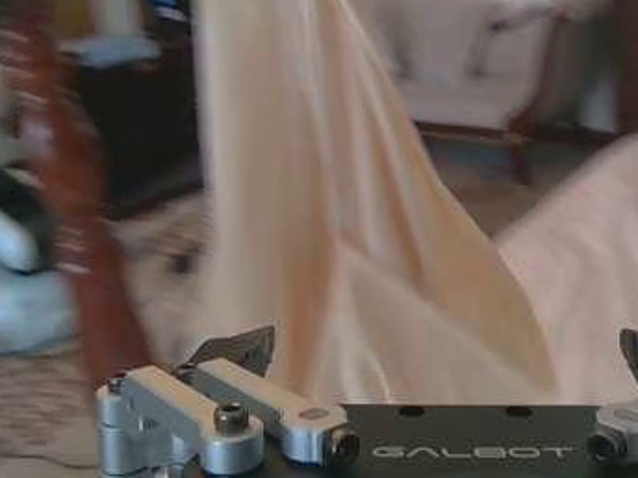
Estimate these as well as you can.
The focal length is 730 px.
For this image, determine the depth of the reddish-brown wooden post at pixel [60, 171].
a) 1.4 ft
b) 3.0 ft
b
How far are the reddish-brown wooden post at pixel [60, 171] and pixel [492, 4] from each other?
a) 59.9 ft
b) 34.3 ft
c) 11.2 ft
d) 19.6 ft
c
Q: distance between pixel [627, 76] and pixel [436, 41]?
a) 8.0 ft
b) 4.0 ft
b
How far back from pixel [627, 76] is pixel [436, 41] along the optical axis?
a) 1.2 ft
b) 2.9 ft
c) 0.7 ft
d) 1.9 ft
b
